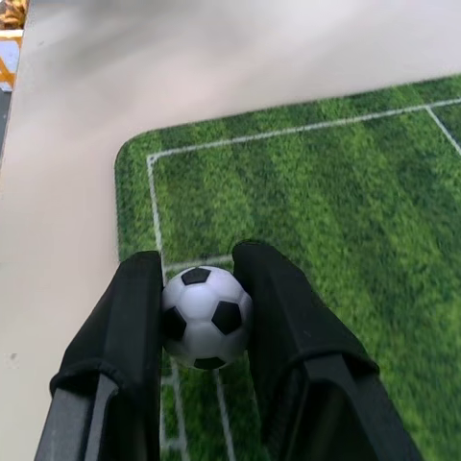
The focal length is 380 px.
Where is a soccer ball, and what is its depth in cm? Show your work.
Pixel: (206, 303)
Edges: (207, 266), (207, 369)
Size in pixels = 369 − 266 = 103 px
Real size ≈ 2.2 cm
Distance = focal length × real size / size in pixels = 380 × 2.2 / 103 = 8.1 cm
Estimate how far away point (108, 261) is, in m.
0.13
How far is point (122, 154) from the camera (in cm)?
15.6
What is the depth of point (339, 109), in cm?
15.5
